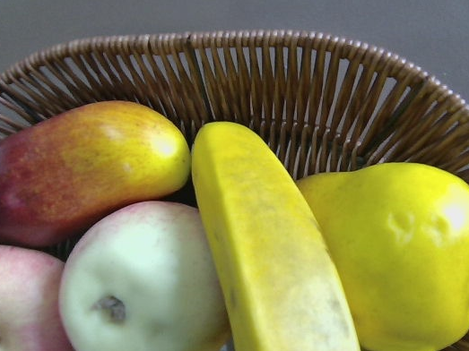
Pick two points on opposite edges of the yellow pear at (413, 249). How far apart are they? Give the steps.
Real size ≈ 7.1 cm
Edges: (380, 165), (450, 344)
Size in pixels = sqrt((450 - 380)^2 + (344 - 165)^2) = 192 px
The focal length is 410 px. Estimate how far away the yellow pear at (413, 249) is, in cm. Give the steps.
Depth = focal length * real size / size in pixels = 410 * 7.1 / 192 = 15.2 cm
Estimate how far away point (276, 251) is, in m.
0.132
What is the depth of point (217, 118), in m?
0.221
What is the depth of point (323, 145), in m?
0.215
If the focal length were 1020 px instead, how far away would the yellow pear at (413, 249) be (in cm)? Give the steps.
Depth = focal length * real size / size in pixels = 1020 * 7.1 / 192 = 37.7 cm
